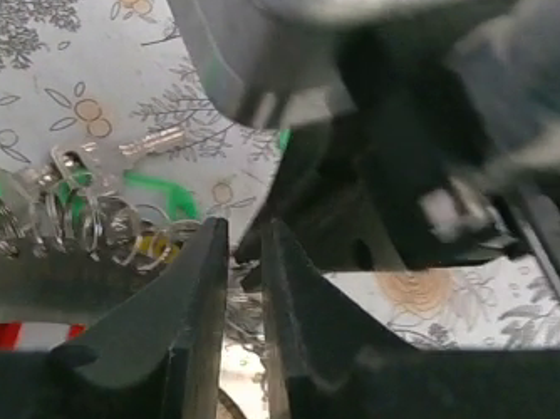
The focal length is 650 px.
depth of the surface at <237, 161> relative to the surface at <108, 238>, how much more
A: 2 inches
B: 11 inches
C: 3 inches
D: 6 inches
A
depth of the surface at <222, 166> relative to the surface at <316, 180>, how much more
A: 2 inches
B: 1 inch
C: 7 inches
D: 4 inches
D
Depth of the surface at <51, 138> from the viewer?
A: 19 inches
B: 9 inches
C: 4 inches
B
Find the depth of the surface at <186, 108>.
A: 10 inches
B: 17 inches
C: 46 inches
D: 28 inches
A
